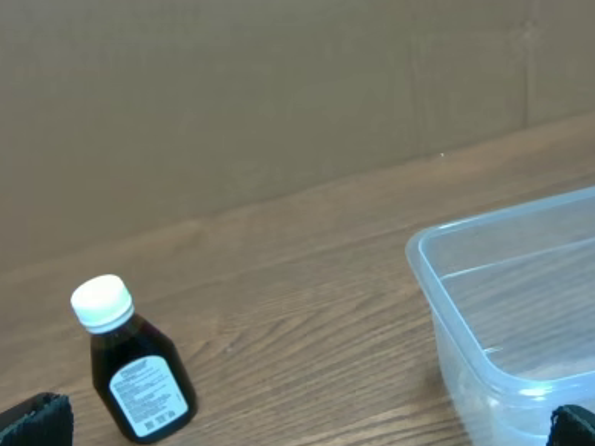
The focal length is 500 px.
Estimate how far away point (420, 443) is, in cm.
27.8
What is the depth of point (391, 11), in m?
0.541
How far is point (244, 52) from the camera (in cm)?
53.4
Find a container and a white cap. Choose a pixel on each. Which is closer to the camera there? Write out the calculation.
Container: pixel (591, 314), depth ≈ 33.2 cm
White cap: pixel (100, 298), depth ≈ 27.6 cm
Comparison: 27.6 < 33.2
Answer: white cap
